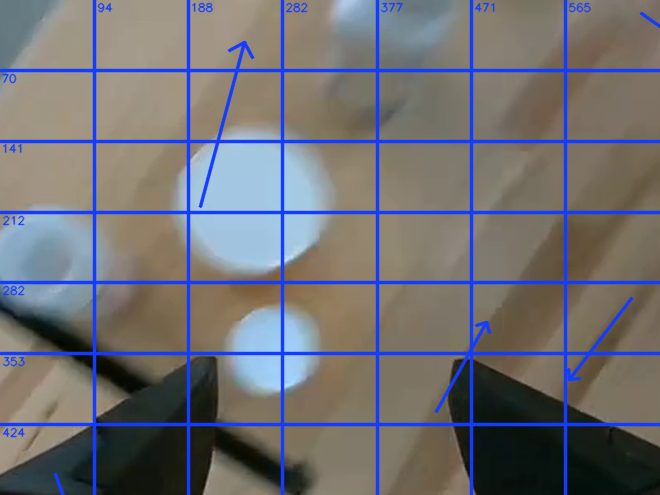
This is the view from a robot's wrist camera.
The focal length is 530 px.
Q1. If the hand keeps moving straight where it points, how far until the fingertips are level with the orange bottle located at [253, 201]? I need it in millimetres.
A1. about 61 mm

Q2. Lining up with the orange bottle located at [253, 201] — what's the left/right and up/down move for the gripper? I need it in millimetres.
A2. 23 mm left, 27 mm up

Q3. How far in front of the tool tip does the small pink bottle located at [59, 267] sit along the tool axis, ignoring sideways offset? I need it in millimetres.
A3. about 54 mm

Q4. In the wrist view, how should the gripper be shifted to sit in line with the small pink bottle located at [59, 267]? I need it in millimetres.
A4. 82 mm left, 8 mm up

